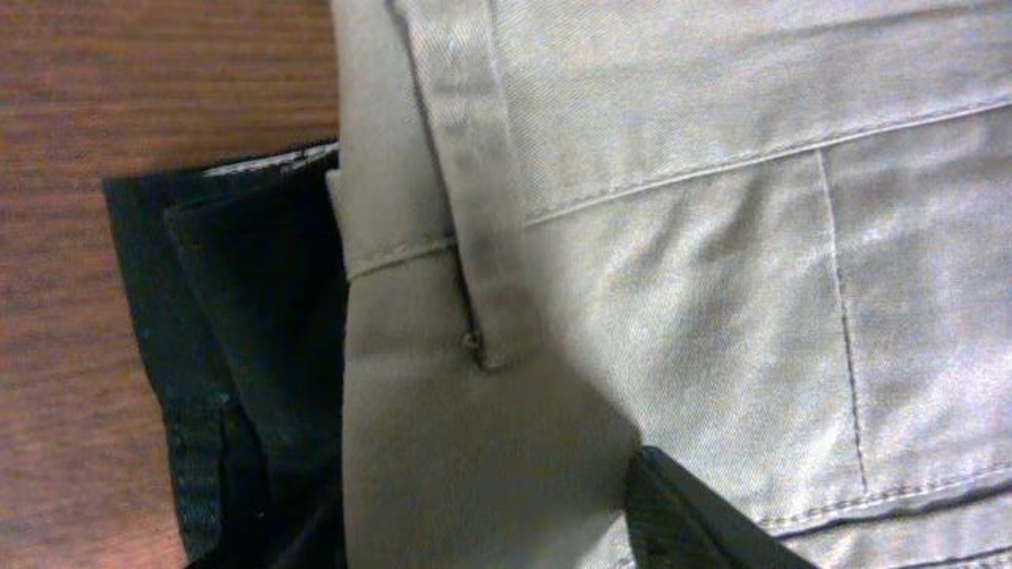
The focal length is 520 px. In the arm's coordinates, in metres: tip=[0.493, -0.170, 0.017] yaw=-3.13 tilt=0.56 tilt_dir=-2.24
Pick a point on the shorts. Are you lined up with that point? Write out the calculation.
Shorts: at (680, 237)
Spot straight below the gripper: (500, 470)
Error right in the picture ≈ 0.028 m
Error up in the picture ≈ 0.043 m
Picture right, in the arm's axes = (cos(yaw), sin(yaw)) = (cos(-3.13), sin(-3.13)) = (-1.000, -0.012)
Picture up, in the arm's axes = (-sin(yaw), cos(yaw)) = (0.012, -1.000)
Move = error right · picture right + error up · picture up = 0.028 · (-1.000, -0.012) + 0.043 · (0.012, -1.000) = (-0.027, -0.043) m
Goal = tip + move = (0.493, -0.170) + (-0.027, -0.043) = (0.466, -0.213) m
Distance to move = √((-0.027)² + (-0.043)²) = 0.051 m
Lined up (within 0.02 m)? 0.051 ≥ 0.02, so no
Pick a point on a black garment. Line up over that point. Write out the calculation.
Black garment: at (237, 364)
Spot straight below the gripper: (500, 470)
Error right in the picture ≈ -0.046 m
Error up in the picture ≈ 0.020 m
Picture right, in the arm's axes = (cos(yaw), sin(yaw)) = (cos(-3.13), sin(-3.13)) = (-1.000, -0.012)
Picture up, in the arm's axes = (-sin(yaw), cos(yaw)) = (0.012, -1.000)
Move = error right · picture right + error up · picture up = -0.046 · (-1.000, -0.012) + 0.020 · (0.012, -1.000) = (0.046, -0.019) m
Goal = tip + move = (0.493, -0.170) + (0.046, -0.019) = (0.539, -0.189) m
Distance to move = √(0.046² + (-0.019)²) = 0.050 m
Lined up already (within 0.02 m)? 0.050 ≥ 0.02, so no
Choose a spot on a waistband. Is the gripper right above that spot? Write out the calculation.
Waistband: at (388, 143)
Spot straight below the gripper: (500, 470)
Error right in the picture ≈ -0.021 m
Error up in the picture ≈ 0.057 m
Picture right, in the arm's axes = (cos(yaw), sin(yaw)) = (cos(-3.13), sin(-3.13)) = (-1.000, -0.012)
Picture up, in the arm's axes = (-sin(yaw), cos(yaw)) = (0.012, -1.000)
Move = error right · picture right + error up · picture up = -0.021 · (-1.000, -0.012) + 0.057 · (0.012, -1.000) = (0.022, -0.057) m
Goal = tip + move = (0.493, -0.170) + (0.022, -0.057) = (0.515, -0.227) m
Distance to move = √(0.022² + (-0.057)²) = 0.061 m
Lined up (within 0.02 m)? 0.061 ≥ 0.02, so no
